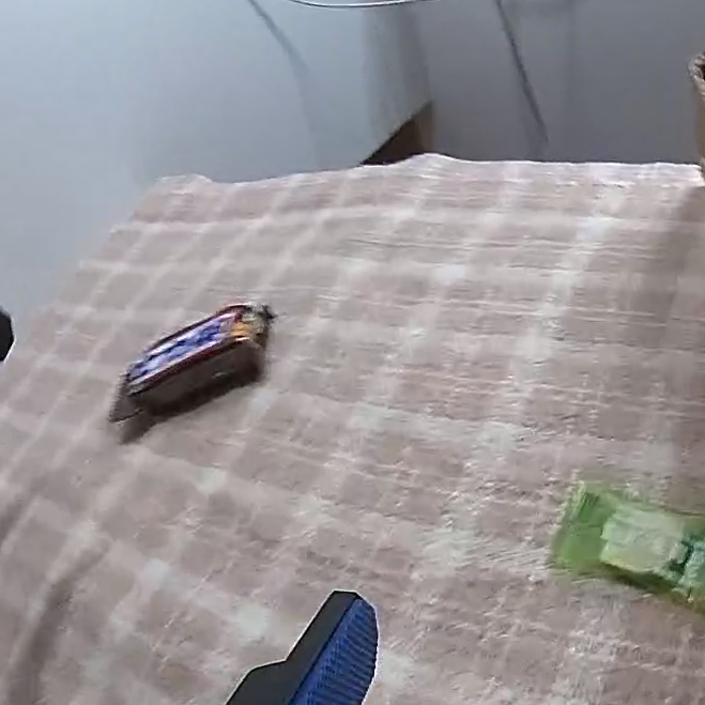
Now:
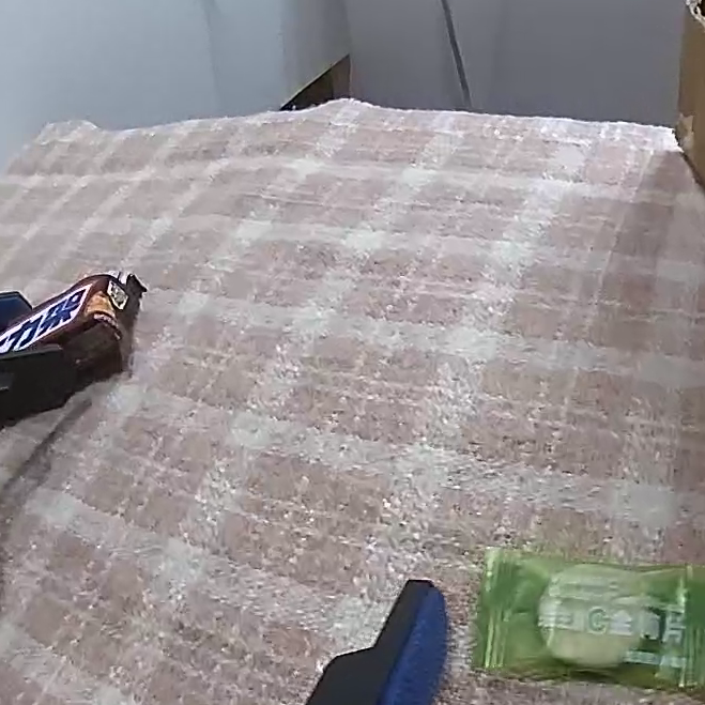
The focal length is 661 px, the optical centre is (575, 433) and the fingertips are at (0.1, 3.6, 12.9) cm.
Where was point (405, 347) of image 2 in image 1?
[483, 352]
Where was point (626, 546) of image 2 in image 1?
[640, 488]
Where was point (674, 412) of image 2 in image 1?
[683, 392]
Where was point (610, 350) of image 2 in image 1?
[637, 348]
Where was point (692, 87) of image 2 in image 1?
[703, 135]
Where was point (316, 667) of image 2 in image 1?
[412, 575]
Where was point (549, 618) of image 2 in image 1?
[608, 535]
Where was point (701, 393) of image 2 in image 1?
out of view
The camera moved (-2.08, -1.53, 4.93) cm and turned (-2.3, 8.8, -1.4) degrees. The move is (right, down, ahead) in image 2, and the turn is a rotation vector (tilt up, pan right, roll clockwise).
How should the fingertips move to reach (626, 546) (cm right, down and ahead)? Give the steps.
Same point in image 1: (640, 488)
Lens distortion: small
Corrected for the turn = (640, 488) rotated by (2.3, -8.8, 1.4) degrees = (537, 462)
Disparity in x = 537 - 626 = -89 px
Pixels from centre = 537 - 575 = -38 px
Depth = (focal length · move right - pixels from centre · move ahead) / disparity = (661 · (-2.08) - (-38) · 4.93) / (-89) = (-1374.88 - (-187.34)) / (-89) = -1187.54 / (-89) = 13.3 cm
Right of the camera = (x - centre x) · depth / focal length = (626 - 575) · 13.3 / 661 = 1.0 cm
Down from the camera = (y - centre y) · depth / focal length = (546 - 433) · 13.3 / 661 = 2.3 cm
From the fingertips = (right, down, depth) - fingertips = (1.0, 2.3, 13.3) - (0.1, 3.6, 12.9) = (0.9, -1.3, 0.4) cm
Between the fingers? maybe
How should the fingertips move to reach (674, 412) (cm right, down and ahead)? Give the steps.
Same point in image 1: (683, 392)
Lens distortion: small
Corrected for the turn = (683, 392) rotated by (2.3, -8.8, 1.4) degrees = (582, 367)
Disparity in x = 582 - 674 = -92 px
Pixels from centre = 582 - 575 = 7 px
Depth = (focal length · move right - pixels from centre · move ahead) / disparity = (661 · (-2.08) - 7 · 4.93) / (-92) = (-1374.88 - 34.51) / (-92) = -1409.39 / (-92) = 15.3 cm
Right of the camera = (x - centre x) · depth / focal length = (674 - 575) · 15.3 / 661 = 2.3 cm
Down from the camera = (y - centre y) · depth / focal length = (412 - 433) · 15.3 / 661 = -0.5 cm
From the fingertips = (right, down, depth) - fingertips = (2.3, -0.5, 15.3) - (0.1, 3.6, 12.9) = (2.2, -4.1, 2.4) cm
Between the fingers? no
